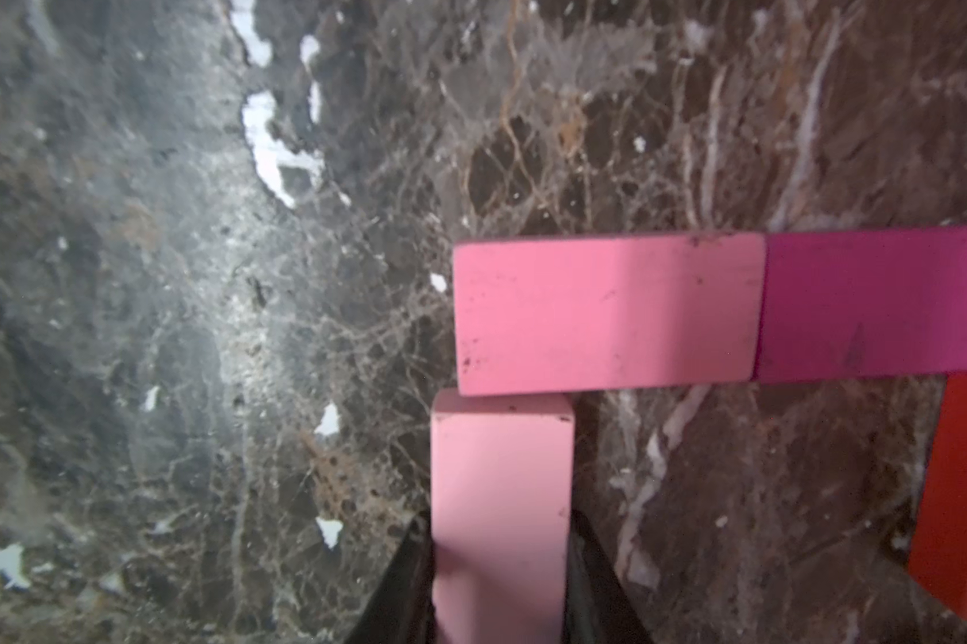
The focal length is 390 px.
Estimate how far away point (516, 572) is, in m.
0.084
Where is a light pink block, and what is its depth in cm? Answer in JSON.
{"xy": [503, 474], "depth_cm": 8.0}
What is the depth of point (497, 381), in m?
0.077
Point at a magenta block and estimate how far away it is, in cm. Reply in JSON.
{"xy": [903, 307], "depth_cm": 7.8}
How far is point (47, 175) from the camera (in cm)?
7.9
